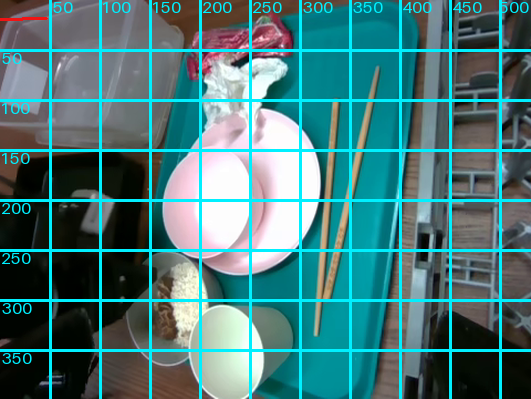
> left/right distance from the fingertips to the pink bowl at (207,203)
6.5 centimetres left
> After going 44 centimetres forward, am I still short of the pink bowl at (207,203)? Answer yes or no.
No
